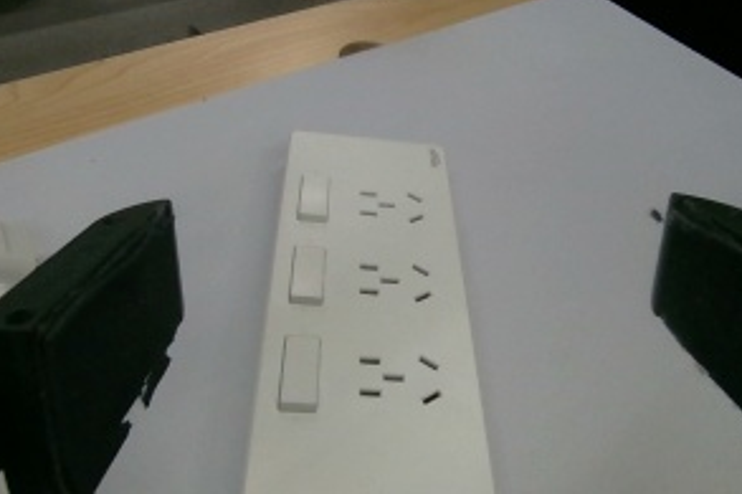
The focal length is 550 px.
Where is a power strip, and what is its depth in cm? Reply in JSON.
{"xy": [368, 424], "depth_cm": 19.6}
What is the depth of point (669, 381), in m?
0.25
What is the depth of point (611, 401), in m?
0.24
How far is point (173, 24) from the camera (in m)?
1.52
